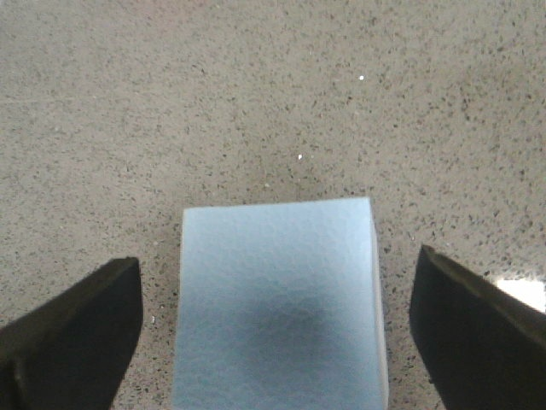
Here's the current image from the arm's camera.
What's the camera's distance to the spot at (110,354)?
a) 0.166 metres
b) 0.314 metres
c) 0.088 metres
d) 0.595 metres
c
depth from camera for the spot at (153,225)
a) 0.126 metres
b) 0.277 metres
b
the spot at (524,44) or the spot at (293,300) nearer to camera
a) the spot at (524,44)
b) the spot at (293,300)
b
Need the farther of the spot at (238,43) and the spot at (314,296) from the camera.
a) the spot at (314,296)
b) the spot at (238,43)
b
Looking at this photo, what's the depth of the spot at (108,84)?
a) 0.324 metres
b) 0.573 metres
a
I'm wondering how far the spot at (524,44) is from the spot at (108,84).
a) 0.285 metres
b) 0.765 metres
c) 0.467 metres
a
